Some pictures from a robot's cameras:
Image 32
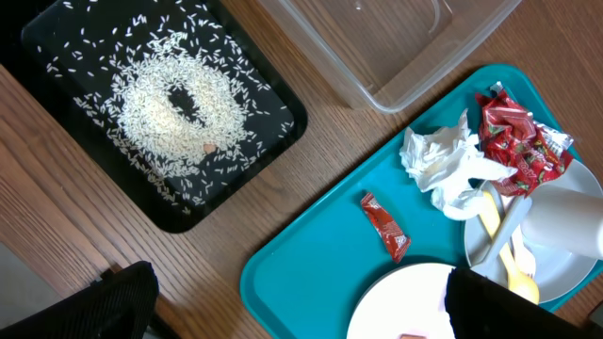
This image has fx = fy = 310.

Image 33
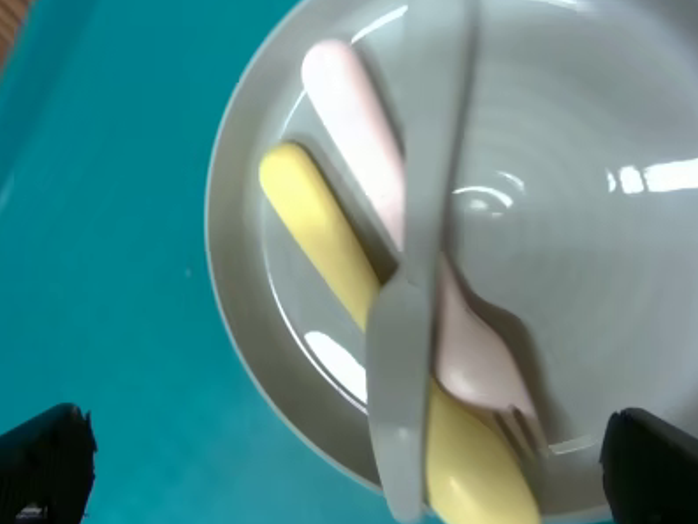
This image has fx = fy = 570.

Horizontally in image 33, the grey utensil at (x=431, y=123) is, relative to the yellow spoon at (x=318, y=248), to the right.
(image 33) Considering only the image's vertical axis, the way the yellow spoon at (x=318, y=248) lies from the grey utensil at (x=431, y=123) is down.
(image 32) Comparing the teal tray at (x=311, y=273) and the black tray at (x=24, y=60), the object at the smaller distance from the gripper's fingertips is the teal tray.
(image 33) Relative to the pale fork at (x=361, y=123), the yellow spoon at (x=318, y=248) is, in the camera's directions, 1.5 cm left, 4.3 cm down and 0.5 cm forward.
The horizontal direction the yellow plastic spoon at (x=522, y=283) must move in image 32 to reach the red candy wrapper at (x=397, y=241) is left.
